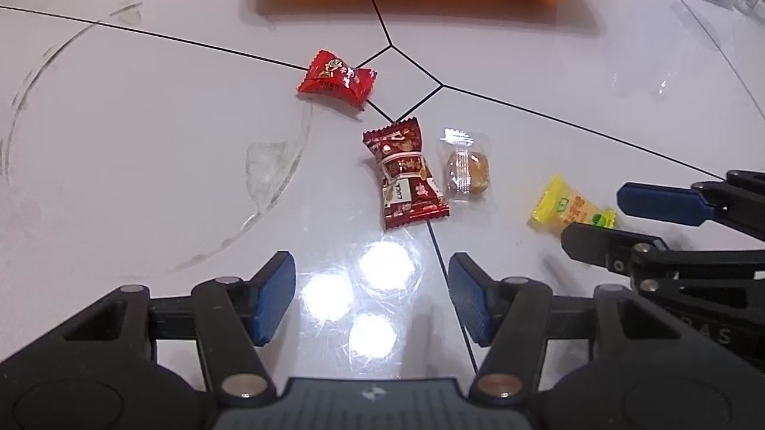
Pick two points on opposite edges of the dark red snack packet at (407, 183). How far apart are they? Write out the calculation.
Physical span ≈ 5.3 cm
Opposite edges: (393, 123), (417, 220)
Span in pixels = √((417 - 393)² + (220 - 123)²) = 100 px
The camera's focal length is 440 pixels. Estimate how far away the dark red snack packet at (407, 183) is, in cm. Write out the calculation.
Depth = focal length · physical span / span in pixels = 440 · 5.3 / 100 = 23.3 cm
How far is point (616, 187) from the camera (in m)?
0.246
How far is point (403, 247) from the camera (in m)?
0.215
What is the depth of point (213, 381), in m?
0.061
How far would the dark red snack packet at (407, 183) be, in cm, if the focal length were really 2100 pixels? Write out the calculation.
Depth = focal length · physical span / span in pixels = 2100 · 5.3 / 100 = 111.3 cm
